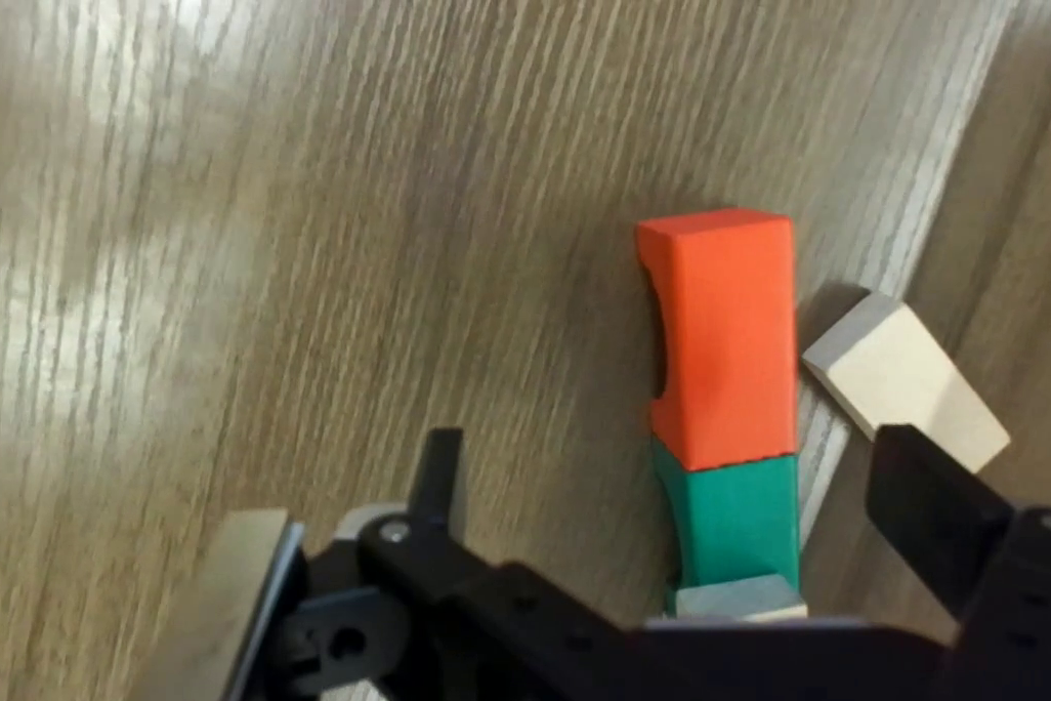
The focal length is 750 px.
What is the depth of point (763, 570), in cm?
20.1
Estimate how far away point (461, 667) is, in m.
0.09
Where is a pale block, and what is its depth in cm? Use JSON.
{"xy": [907, 382], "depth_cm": 21.0}
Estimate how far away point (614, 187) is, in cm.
19.7
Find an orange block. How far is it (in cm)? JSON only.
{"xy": [732, 335], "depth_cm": 18.1}
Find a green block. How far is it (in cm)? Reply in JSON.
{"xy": [744, 509], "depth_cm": 19.5}
